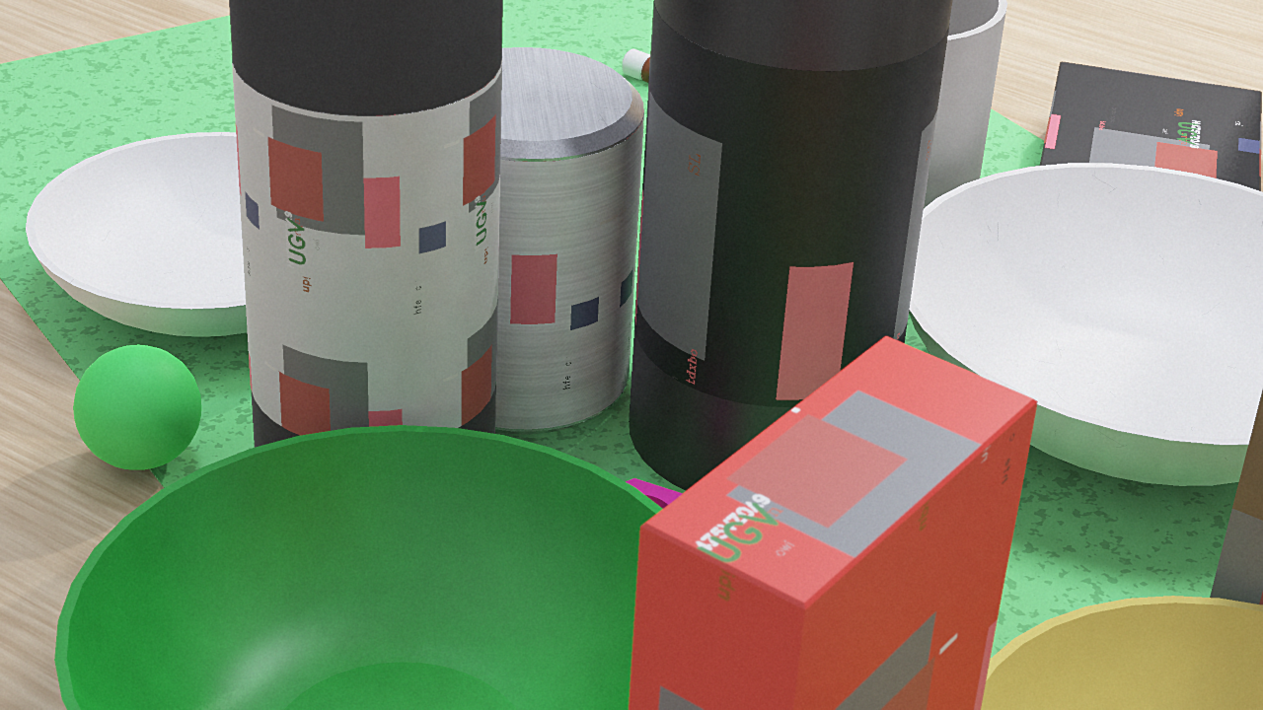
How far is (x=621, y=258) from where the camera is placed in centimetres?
70.1

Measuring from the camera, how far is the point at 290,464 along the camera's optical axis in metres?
0.626

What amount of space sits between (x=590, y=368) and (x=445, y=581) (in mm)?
109

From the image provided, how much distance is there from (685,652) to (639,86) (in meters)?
0.549

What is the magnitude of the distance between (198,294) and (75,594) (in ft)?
0.751

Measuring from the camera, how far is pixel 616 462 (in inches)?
28.03

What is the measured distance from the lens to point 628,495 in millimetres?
614

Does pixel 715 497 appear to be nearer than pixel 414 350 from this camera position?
Yes

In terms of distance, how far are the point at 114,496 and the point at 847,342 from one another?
9.25 inches

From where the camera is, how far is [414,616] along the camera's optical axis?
2.066 feet

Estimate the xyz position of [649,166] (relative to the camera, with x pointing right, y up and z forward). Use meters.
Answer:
(0.006, 0.058, 0.664)

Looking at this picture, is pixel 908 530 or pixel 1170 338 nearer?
pixel 908 530

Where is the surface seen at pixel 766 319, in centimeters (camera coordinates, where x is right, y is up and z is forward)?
(4.1, 1.1, 65.6)

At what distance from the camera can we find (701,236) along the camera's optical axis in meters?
0.650

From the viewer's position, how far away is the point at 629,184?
689mm

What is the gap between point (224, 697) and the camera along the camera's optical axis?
0.597 metres

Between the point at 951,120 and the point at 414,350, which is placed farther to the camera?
the point at 951,120
